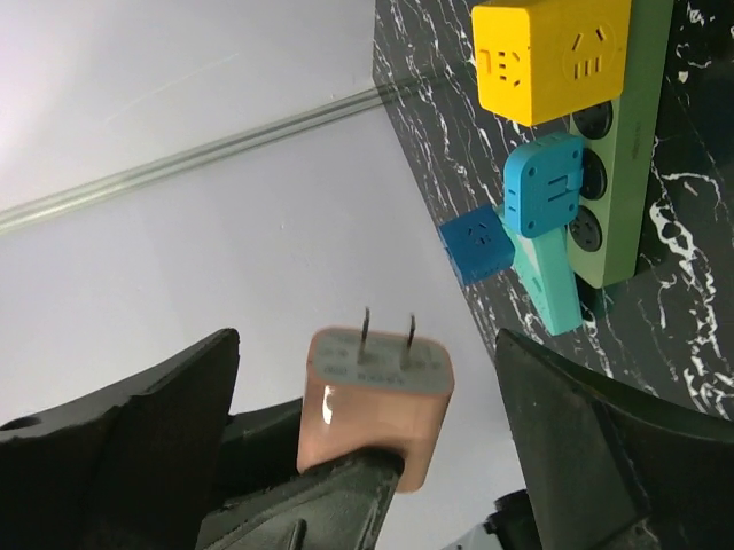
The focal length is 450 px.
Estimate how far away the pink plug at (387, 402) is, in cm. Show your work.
True span ~ 3.9 cm
Opposite edges: (305, 385), (444, 415)
Apparent span = sqrt((444 - 305)**2 + (415 - 385)**2) = 142 px
Distance = focal length * true span / apparent span = 450 * 3.9 / 142 = 12.4 cm
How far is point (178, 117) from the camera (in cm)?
79.7
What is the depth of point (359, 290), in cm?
88.9
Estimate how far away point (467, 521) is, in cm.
82.5
